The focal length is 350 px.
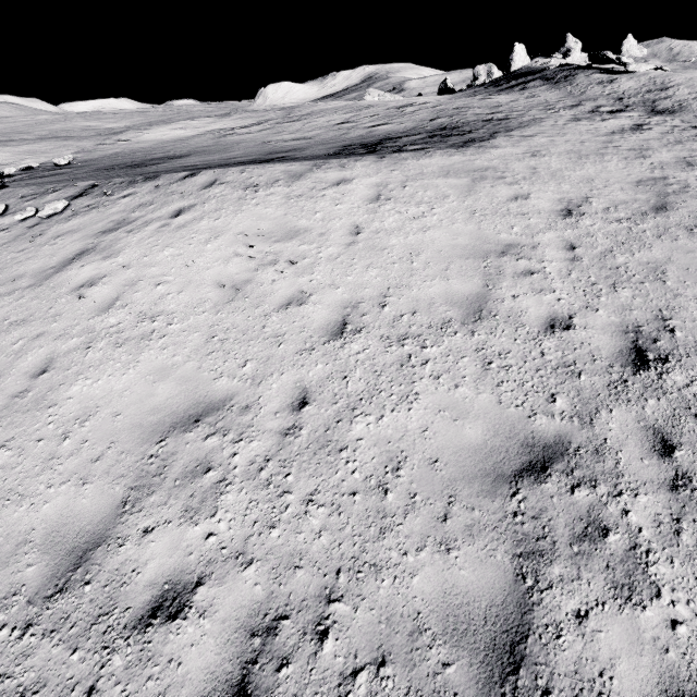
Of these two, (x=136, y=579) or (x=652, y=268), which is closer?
(x=136, y=579)

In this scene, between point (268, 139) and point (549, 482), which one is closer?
point (549, 482)

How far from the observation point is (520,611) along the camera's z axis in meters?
2.91

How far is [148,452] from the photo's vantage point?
4.26 meters

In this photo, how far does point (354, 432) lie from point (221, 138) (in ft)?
70.3

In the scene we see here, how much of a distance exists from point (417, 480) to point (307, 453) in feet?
4.20

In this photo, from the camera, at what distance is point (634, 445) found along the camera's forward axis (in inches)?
150

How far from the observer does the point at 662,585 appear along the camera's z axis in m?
2.95

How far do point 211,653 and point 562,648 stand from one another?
2852 mm

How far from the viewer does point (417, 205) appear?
7844 millimetres

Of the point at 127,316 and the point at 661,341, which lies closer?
the point at 661,341

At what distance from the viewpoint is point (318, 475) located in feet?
12.8

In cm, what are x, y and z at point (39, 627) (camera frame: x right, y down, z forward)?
(-286, 259, 323)

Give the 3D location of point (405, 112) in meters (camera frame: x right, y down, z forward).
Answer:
(3.48, -14.36, 21.22)

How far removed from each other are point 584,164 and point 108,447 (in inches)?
493

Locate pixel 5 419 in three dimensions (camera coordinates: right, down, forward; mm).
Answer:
(-4691, 977, 4773)

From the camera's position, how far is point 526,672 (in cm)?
266

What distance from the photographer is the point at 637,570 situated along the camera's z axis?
9.96 ft

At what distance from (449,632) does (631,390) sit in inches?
139

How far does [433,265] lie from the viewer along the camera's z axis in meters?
6.34

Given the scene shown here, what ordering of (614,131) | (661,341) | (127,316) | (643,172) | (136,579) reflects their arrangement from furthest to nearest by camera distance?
(614,131), (643,172), (127,316), (661,341), (136,579)

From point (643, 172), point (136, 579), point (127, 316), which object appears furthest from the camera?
point (643, 172)

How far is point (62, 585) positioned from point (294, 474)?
96.0 inches
